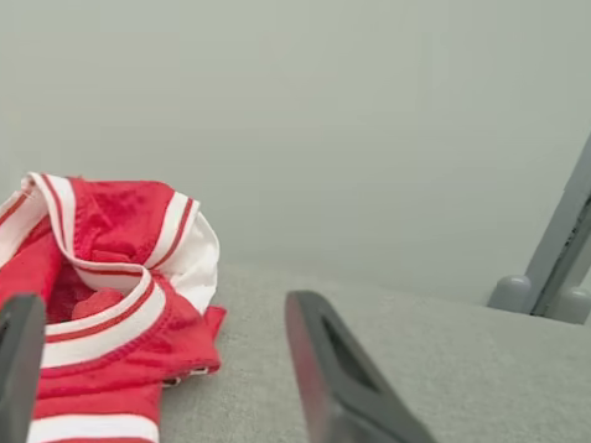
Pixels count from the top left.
* **the spot at pixel (x=317, y=265) depth estimate:** 788 millimeters
* **true distance the pale partition wall at (x=192, y=16) to the spot at pixel (x=565, y=123):** 416 millimeters
* **the pale partition wall at (x=192, y=16) camera distance:** 672 millimeters
